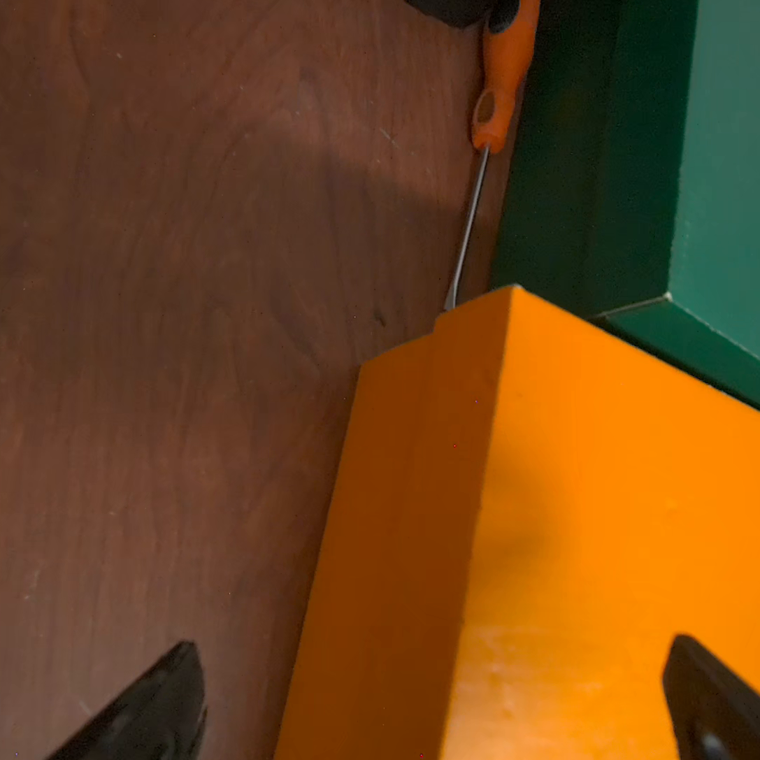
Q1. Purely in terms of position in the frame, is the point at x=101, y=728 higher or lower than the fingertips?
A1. The point at x=101, y=728 is lower in the frame.

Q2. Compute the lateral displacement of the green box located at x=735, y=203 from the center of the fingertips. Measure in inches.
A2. My estimate is 4.4 in to the right.

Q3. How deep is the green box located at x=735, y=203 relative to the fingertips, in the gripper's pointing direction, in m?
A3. About 0.124 m.

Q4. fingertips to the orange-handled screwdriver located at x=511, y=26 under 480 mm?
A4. Yes

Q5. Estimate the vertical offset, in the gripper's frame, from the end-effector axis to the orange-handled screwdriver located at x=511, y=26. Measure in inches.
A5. Go 5.3 in up.

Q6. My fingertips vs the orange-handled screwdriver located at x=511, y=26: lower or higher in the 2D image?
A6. In the 2D image, the fingertips appear lower than the orange-handled screwdriver located at x=511, y=26.

